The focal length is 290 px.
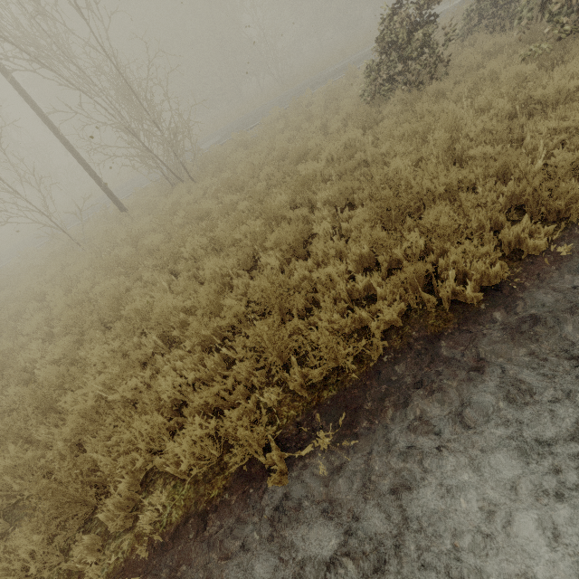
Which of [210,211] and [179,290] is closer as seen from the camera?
[179,290]

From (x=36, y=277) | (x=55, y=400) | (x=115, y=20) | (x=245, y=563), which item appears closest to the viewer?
(x=245, y=563)

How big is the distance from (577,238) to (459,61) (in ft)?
28.1

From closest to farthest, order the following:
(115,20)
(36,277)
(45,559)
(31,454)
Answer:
(45,559) → (31,454) → (36,277) → (115,20)

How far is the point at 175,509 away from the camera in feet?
10.0

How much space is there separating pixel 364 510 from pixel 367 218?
401 cm

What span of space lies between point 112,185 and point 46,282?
2076 cm

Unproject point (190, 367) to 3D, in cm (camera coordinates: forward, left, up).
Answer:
(411, 141, -111)

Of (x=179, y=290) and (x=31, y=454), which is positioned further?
(x=179, y=290)

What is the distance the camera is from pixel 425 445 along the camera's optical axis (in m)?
2.62

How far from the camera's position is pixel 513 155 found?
4219 millimetres

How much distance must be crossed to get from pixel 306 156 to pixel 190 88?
30496 mm

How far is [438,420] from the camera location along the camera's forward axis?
8.98ft

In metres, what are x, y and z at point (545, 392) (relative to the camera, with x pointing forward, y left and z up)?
(2.57, -2.27, -0.91)

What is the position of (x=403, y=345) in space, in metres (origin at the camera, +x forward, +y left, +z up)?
(3.35, -1.32, -0.64)

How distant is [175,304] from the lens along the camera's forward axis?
535 centimetres

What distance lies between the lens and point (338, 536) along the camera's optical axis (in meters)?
2.45

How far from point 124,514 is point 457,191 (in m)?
6.08

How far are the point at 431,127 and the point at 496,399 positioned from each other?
18.3 ft

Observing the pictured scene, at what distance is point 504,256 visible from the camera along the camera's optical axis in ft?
11.9

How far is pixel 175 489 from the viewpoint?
3.22 metres

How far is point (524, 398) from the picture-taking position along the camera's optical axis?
2.59 metres

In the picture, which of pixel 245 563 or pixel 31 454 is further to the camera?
pixel 31 454
